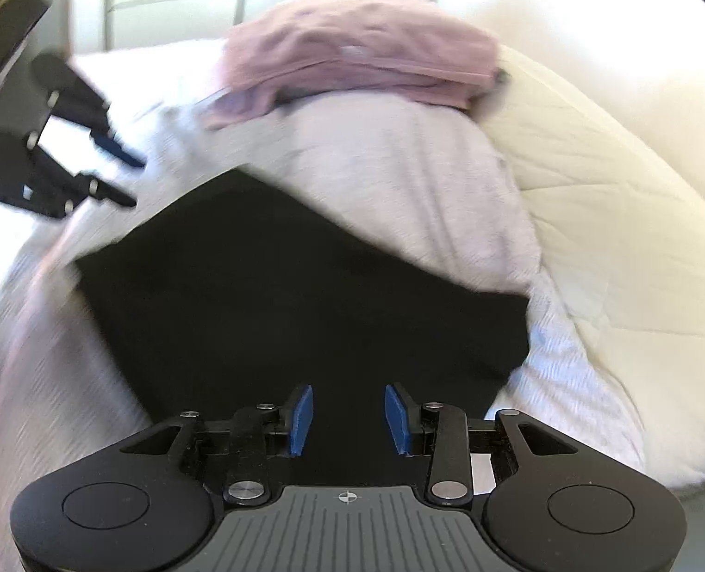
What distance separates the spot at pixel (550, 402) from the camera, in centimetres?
24.0 centimetres.
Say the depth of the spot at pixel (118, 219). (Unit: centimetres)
31.8 centimetres.
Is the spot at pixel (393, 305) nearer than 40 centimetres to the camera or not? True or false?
True.
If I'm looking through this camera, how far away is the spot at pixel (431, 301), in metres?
0.288 metres.
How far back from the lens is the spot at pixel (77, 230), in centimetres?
29.7 centimetres.
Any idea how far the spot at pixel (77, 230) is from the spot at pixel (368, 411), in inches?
14.4 inches.
